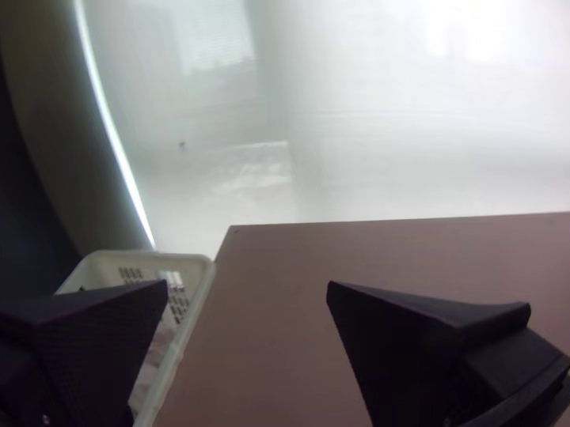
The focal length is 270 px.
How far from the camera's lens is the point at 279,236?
585 millimetres

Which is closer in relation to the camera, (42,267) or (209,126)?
(209,126)

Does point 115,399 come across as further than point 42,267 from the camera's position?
No

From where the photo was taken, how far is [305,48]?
1.750 feet

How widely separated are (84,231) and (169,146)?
25.91 inches

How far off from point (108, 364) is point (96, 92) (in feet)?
2.860

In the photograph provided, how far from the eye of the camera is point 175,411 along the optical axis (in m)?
0.275

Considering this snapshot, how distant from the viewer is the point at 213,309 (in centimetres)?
43.3

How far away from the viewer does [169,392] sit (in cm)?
30.0

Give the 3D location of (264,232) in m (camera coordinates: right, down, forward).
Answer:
(-0.046, 0.041, 0.605)

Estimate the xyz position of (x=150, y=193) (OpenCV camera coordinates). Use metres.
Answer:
(-0.423, -0.066, 0.790)

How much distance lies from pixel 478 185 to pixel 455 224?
0.228 metres

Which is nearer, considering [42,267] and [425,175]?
[425,175]

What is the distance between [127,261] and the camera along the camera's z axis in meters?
0.578

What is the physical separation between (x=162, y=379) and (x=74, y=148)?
0.861m

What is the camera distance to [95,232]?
94.1cm

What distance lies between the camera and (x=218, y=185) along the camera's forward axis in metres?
0.743

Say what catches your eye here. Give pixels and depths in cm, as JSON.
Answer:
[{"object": "basket", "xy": [147, 254], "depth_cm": 56.2}]
